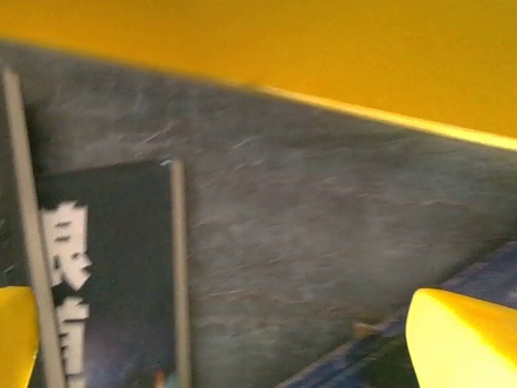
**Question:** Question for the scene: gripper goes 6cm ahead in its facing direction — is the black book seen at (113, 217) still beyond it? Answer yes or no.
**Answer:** Yes.

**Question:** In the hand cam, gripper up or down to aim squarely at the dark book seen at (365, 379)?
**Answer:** Down.

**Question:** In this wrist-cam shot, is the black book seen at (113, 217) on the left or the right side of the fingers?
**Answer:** Left.

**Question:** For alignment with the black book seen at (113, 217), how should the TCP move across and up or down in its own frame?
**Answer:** Left: 5.6cm / down: 6.1cm.

